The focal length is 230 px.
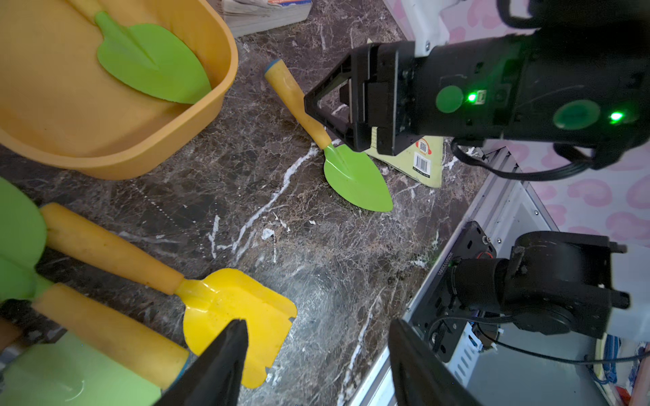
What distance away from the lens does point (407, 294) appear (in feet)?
0.974

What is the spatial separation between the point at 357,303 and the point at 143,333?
201 millimetres

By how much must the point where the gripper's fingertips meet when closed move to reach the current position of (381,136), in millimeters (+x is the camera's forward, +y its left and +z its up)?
(68, -46, 94)

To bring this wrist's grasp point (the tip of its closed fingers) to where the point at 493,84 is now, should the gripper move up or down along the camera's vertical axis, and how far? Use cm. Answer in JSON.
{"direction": "up", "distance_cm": 11.2}

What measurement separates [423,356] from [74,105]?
0.290 m

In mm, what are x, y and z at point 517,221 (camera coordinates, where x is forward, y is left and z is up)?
(433, -382, -34)

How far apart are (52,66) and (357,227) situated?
0.318 m

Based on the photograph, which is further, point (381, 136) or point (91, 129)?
point (91, 129)

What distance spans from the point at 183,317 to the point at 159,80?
20.2cm

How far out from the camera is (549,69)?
11.1 centimetres

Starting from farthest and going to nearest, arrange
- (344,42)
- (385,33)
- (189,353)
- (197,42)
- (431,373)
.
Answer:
(385,33) → (344,42) → (197,42) → (189,353) → (431,373)

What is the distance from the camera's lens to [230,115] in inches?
9.76

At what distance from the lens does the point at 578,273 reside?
0.691 feet

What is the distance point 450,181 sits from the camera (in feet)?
1.251

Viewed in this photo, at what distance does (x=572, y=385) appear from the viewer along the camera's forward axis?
1.305ft

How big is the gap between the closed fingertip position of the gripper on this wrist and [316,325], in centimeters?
16.1

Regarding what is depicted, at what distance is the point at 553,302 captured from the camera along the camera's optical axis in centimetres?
21.7

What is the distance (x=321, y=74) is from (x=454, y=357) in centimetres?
39.9

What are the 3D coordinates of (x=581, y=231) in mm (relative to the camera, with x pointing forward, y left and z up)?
(477, -556, -58)

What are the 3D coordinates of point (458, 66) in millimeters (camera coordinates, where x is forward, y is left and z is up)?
(138, -86, 77)

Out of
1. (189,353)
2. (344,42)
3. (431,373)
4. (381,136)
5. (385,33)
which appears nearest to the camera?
(431,373)

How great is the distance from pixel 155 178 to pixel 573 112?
28.8 cm

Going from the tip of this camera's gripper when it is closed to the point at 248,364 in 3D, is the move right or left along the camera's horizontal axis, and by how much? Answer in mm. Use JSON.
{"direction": "left", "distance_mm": 58}

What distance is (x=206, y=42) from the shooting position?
21.2 cm

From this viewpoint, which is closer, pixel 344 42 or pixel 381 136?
pixel 381 136

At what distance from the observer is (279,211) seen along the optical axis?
9.78 inches

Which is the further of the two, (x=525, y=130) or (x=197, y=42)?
(x=197, y=42)
